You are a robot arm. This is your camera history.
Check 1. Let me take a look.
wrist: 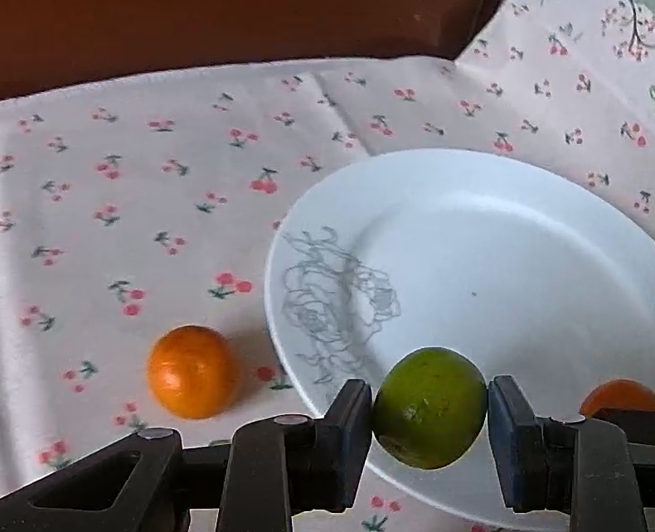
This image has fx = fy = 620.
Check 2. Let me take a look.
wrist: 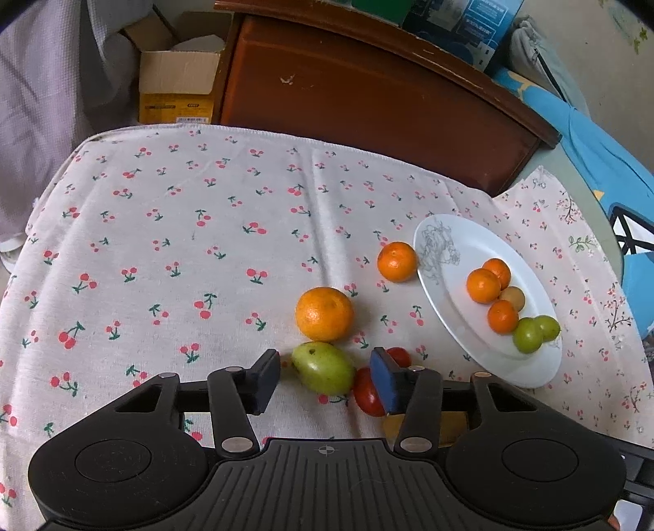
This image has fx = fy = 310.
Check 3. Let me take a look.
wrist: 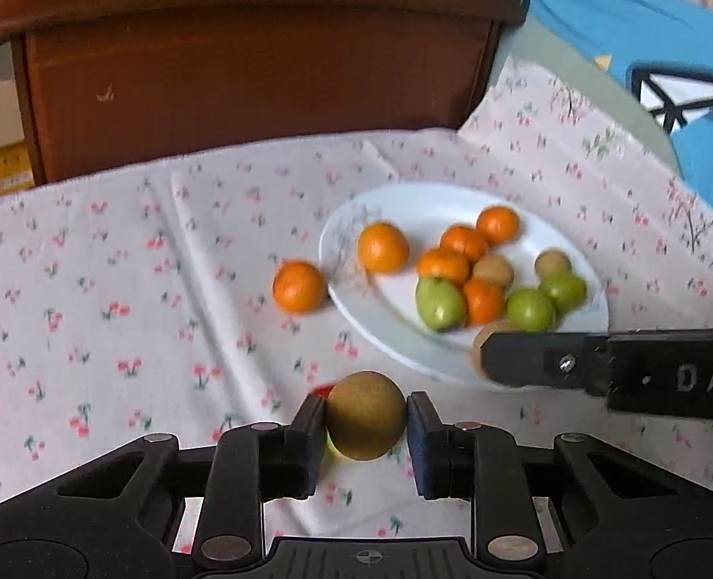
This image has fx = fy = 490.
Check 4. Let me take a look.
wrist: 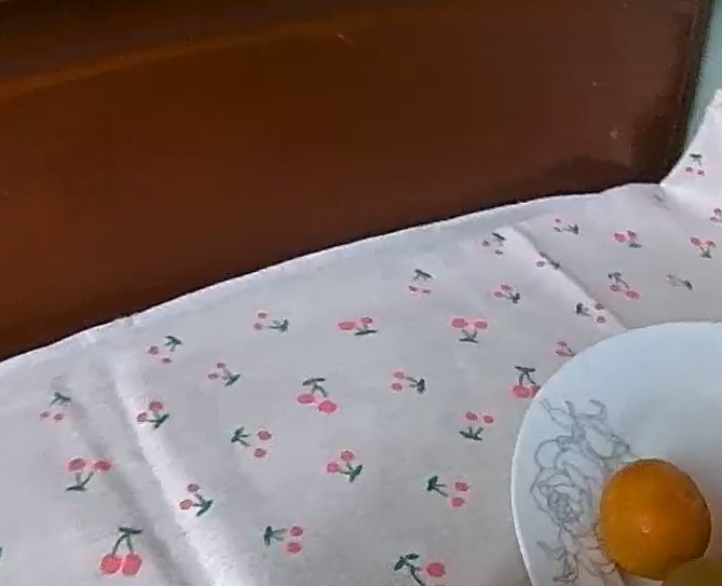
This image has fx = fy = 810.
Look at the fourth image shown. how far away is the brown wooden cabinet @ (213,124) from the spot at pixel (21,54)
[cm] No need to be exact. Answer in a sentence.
I get 8 centimeters.

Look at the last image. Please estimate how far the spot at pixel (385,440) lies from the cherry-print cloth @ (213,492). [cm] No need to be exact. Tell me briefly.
About 6 centimeters, straight-line.

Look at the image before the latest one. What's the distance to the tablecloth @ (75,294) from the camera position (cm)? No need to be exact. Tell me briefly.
About 27 centimeters.

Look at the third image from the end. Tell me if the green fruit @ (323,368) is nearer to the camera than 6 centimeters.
No.

